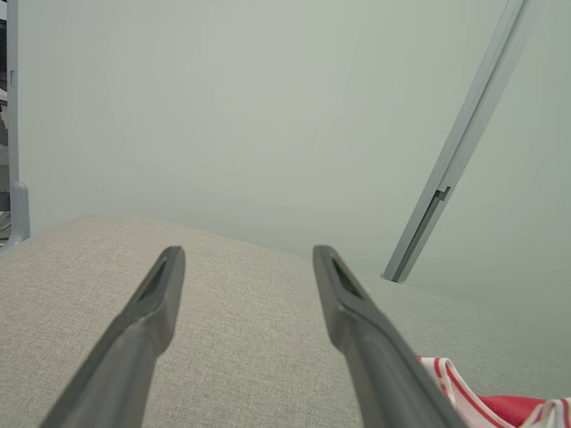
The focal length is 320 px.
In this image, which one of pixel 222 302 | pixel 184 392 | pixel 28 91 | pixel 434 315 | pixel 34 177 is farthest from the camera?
pixel 34 177

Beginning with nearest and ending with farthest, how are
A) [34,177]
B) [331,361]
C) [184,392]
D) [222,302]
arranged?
[184,392], [331,361], [222,302], [34,177]

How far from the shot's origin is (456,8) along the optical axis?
65.7 cm

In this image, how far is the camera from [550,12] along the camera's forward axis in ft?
2.164

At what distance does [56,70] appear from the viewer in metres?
0.678

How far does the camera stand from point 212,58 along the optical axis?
2.224 ft

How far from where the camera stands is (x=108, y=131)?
2.363ft

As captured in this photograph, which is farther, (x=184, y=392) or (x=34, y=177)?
(x=34, y=177)

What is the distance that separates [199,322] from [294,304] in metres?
0.118

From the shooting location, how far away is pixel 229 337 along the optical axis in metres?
0.287

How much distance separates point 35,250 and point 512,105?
89.5 centimetres

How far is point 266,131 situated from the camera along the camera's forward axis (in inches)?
28.56

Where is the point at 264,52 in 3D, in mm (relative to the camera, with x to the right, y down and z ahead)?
(-45, -332, 676)

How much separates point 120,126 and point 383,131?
591 millimetres

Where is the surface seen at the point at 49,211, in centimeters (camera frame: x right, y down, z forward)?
(-62.0, -0.9, 78.6)

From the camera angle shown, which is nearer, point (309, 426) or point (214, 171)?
point (309, 426)

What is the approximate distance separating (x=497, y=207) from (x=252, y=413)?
0.778m

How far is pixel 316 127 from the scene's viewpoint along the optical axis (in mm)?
724

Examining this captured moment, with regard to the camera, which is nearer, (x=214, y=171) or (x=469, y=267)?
(x=214, y=171)

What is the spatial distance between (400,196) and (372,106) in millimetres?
214

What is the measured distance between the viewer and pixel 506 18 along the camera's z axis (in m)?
0.665

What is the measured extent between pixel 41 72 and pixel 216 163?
17.47 inches

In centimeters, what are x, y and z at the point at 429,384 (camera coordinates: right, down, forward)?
(2.7, 3.2, 6.1)
